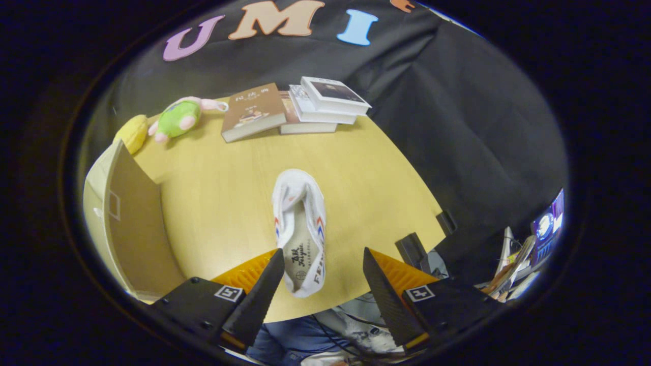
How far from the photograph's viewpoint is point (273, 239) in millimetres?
266

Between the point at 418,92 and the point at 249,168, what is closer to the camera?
the point at 249,168

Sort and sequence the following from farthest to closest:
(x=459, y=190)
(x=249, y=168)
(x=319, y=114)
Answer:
(x=459, y=190) > (x=319, y=114) > (x=249, y=168)

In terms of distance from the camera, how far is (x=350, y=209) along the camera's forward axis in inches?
13.44

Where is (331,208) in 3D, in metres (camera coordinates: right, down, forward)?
(0.004, 0.042, 0.333)

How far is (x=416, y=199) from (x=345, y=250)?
255mm

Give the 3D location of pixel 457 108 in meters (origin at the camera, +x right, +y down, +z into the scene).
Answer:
(0.628, -0.460, 0.532)

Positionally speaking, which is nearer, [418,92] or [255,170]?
[255,170]

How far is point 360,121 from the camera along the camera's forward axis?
569 millimetres

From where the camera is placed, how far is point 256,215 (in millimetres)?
282

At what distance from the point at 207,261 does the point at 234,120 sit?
37.5 cm

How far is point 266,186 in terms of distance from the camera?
0.322 metres

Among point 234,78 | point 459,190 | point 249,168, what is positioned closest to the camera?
point 249,168

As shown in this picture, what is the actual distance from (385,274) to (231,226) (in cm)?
26.6

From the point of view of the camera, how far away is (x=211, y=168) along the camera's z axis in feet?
1.000

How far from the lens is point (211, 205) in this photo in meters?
0.263

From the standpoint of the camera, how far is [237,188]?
0.986 ft

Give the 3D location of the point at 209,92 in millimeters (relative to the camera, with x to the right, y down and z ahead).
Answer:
(-607, -565, 522)

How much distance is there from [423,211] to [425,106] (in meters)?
0.723

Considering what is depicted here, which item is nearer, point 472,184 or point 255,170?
point 255,170

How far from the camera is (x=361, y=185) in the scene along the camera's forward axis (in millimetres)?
385

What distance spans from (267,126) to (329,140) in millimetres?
178

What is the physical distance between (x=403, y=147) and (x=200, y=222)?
3.490 feet
